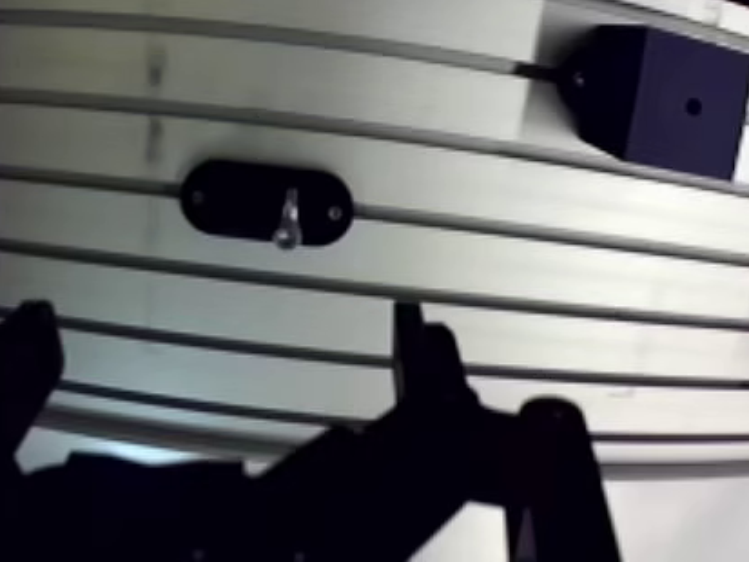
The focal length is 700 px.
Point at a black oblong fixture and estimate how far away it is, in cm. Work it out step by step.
Location: (254, 200)
Endpoints: (180, 194), (353, 216)
Size in the image = √((353 − 180)² + (216 − 194)²) = 174 px
True size ≈ 10.4 cm
Depth = focal length × true size ÷ size in the image = 700 × 10.4 ÷ 174 = 41.8 cm
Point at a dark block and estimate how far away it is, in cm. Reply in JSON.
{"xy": [655, 87], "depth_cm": 33.5}
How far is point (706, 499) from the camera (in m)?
0.494
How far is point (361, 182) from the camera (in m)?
0.420
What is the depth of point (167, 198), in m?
0.419
